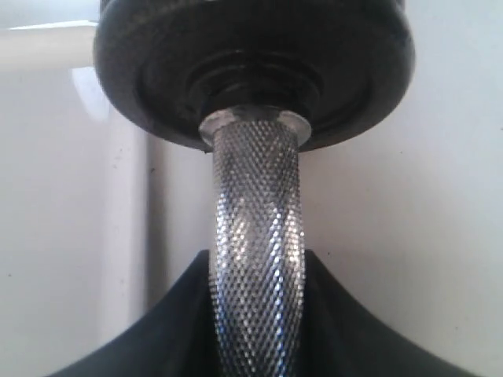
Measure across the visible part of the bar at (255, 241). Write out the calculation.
True size ≈ 2.1 cm
Edges: (215, 241), (303, 241)
Apparent size = 303 − 215 = 88 px
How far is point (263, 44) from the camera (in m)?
0.08
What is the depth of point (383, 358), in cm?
6.3
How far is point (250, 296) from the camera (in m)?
0.08
